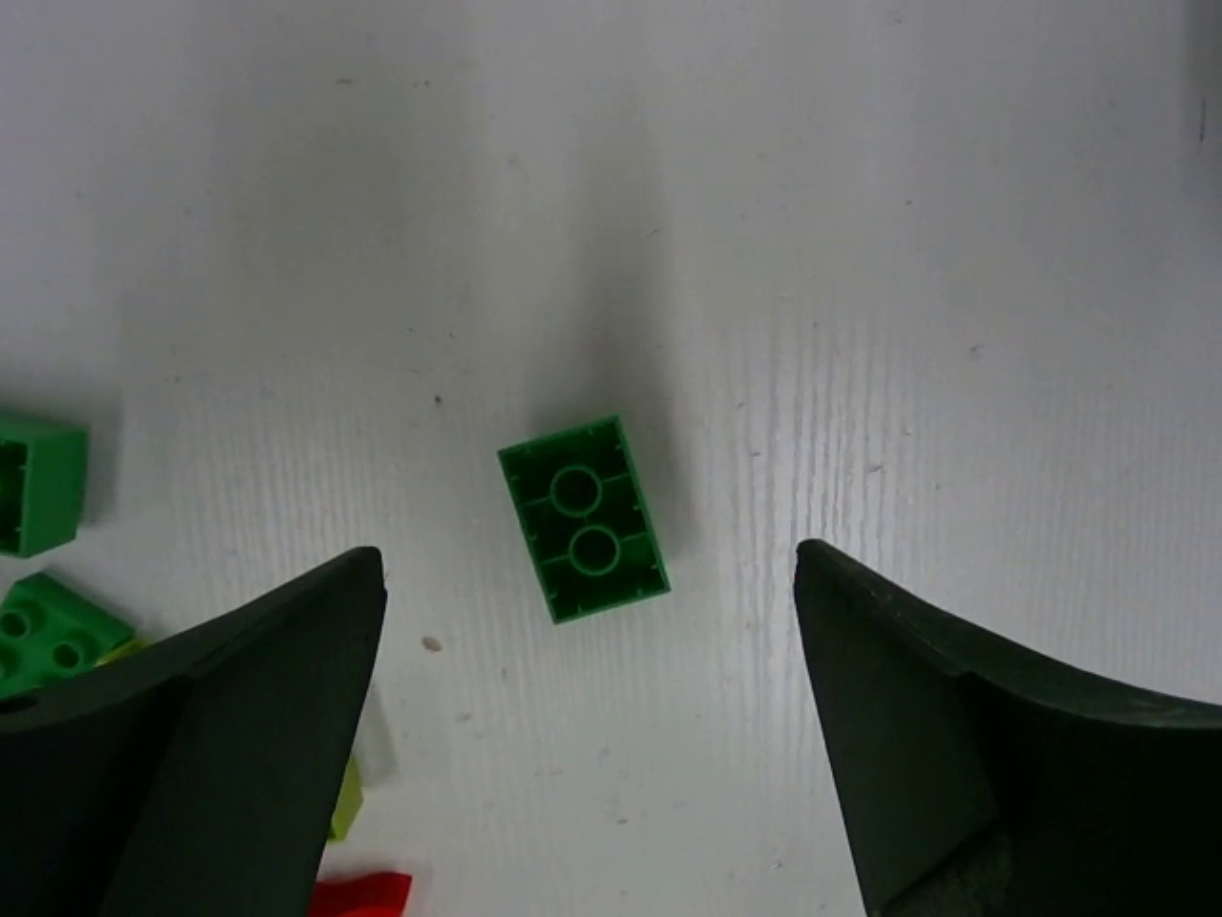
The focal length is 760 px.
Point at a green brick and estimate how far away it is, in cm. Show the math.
Pixel: (575, 488)
Edges: (558, 434), (610, 606)
Apparent span = √((610 - 558)² + (606 - 434)²) = 180 px
Real span ≈ 4.6 cm
Depth = focal length × real span / apparent span = 760 × 4.6 / 180 = 19.4 cm
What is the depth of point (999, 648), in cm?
9.1
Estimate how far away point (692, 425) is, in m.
0.21
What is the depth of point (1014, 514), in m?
0.21
